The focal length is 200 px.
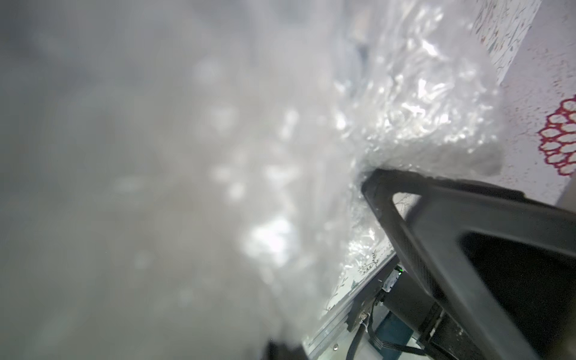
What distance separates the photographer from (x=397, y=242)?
0.311 feet

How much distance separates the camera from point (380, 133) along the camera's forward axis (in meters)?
0.085

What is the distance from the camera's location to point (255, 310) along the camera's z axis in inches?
3.21

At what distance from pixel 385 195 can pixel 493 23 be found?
17.1 cm

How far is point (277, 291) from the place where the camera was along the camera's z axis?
0.093 metres

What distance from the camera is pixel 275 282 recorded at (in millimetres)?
90

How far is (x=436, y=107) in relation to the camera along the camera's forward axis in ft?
0.276

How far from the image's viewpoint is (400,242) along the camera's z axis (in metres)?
0.094

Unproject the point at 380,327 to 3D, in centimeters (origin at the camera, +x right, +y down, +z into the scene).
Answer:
(15.2, 20.9, 29.9)

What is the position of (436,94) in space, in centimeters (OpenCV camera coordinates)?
(6.7, -3.3, 8.4)

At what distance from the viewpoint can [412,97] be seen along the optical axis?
0.083 m

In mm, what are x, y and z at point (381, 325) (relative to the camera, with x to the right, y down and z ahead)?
(154, 206, 299)

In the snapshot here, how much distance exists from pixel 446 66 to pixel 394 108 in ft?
0.101

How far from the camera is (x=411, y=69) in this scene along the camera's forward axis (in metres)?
0.080
